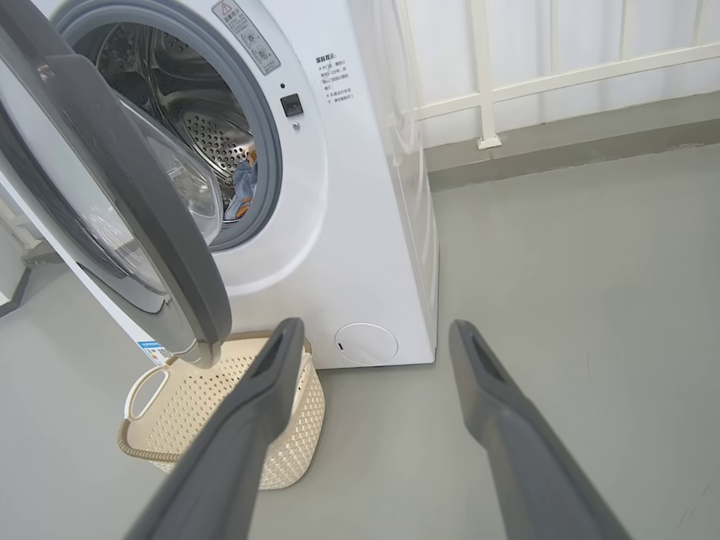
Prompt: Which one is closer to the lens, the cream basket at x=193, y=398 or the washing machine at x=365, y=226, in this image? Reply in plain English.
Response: Of the washing machine at x=365, y=226 and the cream basket at x=193, y=398, the one nearer the lens is the washing machine.

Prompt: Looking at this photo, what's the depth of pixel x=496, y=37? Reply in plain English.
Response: The camera's distance to pixel x=496, y=37 comes out to 39.5 in.

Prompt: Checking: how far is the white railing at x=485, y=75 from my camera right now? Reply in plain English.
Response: The estimated depth of the white railing at x=485, y=75 from the camera is 39.5 in.

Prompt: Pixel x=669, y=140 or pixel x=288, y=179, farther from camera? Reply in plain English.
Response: Of the pair pixel x=669, y=140 and pixel x=288, y=179, the one farther out is pixel x=669, y=140.

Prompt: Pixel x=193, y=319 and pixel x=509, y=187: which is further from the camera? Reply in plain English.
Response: Of pixel x=193, y=319 and pixel x=509, y=187, the one sitting further away is pixel x=509, y=187.

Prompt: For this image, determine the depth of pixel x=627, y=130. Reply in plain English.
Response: The estimated depth of pixel x=627, y=130 from the camera is 39.8 in.

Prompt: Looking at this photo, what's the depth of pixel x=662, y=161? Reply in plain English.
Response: Seen from the camera, pixel x=662, y=161 lies at a depth of 38.4 in.

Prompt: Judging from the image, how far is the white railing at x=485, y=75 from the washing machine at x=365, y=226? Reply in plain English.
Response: The distance from the white railing at x=485, y=75 to the washing machine at x=365, y=226 is 31.4 in.

